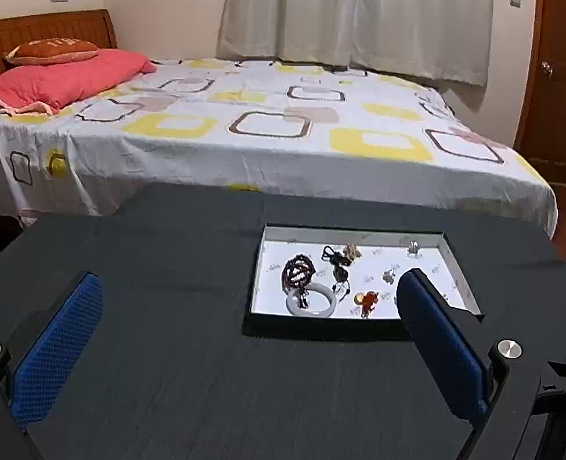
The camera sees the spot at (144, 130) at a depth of 2.9 feet.
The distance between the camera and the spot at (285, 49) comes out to 6.1 feet.
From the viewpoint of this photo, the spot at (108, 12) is 6.2 feet away.
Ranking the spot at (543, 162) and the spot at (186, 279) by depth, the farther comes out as the spot at (543, 162).
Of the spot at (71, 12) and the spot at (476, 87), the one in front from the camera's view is the spot at (71, 12).
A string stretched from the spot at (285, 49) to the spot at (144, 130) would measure 4.3 feet.
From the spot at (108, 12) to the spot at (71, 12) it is 1.3 feet.
